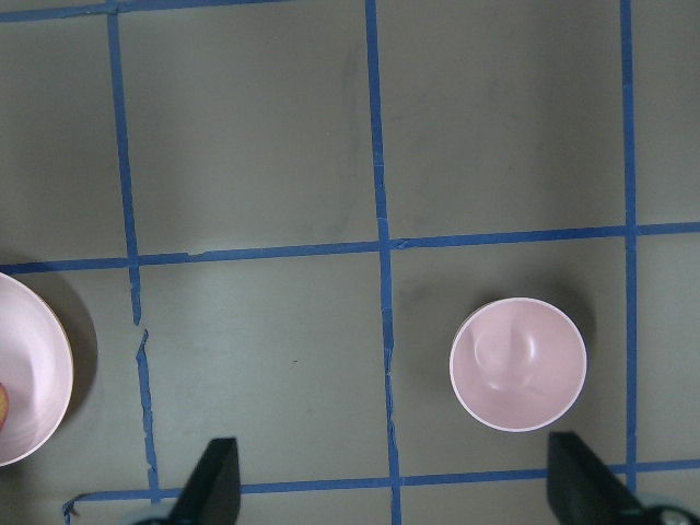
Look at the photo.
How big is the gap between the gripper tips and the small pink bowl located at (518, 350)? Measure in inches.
14.5
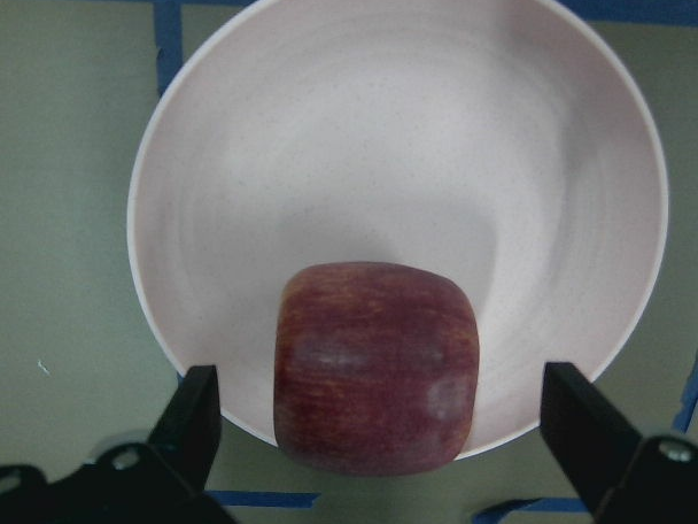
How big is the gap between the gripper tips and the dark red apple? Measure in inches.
0.4
